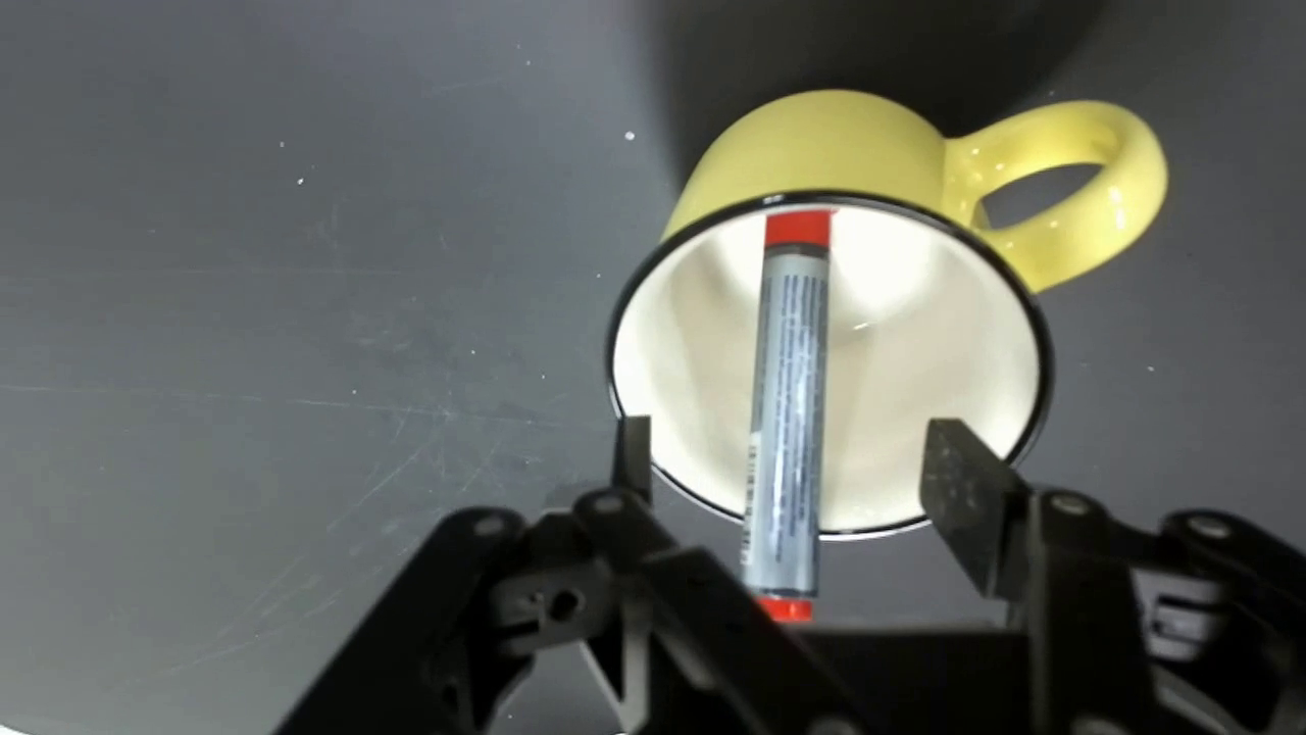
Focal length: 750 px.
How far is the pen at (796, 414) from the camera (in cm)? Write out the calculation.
Physical span ≈ 1.7 cm
Endpoints: (752, 413), (823, 416)
Span in the image = sqrt((823 - 752)^2 + (416 - 413)^2) = 71 px
Depth = focal length * physical span / span in the image = 750 * 1.7 / 71 = 18.0 cm
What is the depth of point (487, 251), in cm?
27.0
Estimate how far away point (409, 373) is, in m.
0.313
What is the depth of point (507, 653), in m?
0.116
